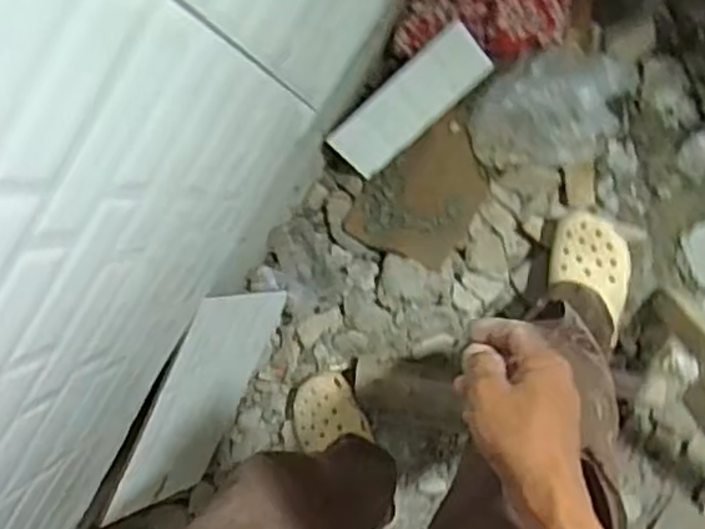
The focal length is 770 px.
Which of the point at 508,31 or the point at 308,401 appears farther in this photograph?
the point at 308,401

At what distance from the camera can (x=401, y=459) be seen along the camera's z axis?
1.262m

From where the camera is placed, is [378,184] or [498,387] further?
[378,184]

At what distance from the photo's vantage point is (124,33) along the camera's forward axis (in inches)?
14.28

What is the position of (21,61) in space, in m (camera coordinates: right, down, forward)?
(-0.126, -0.078, 0.295)

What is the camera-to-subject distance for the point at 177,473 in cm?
122.1

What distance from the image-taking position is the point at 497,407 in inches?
18.86

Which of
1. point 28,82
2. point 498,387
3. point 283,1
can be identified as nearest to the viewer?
point 28,82

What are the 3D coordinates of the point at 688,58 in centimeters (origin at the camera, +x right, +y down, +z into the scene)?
(51.0, -31.4, 117.9)

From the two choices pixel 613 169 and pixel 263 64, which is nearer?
pixel 263 64

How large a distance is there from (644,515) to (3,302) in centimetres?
114.0

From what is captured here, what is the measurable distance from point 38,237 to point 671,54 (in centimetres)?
106.5

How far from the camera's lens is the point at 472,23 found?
1117 mm

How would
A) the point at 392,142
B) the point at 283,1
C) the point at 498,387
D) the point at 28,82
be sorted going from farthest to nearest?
the point at 392,142 > the point at 283,1 > the point at 498,387 > the point at 28,82

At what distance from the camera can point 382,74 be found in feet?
3.918

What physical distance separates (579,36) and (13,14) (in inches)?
41.12

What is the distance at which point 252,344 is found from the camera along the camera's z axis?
1.223 m

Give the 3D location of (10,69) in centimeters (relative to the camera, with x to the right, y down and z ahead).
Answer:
(-13.0, -7.4, 29.3)

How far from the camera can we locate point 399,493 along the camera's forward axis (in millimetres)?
1249

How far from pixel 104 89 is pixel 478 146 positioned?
880 millimetres

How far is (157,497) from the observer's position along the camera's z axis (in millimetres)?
1205

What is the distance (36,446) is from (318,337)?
0.668 m

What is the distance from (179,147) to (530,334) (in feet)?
0.882
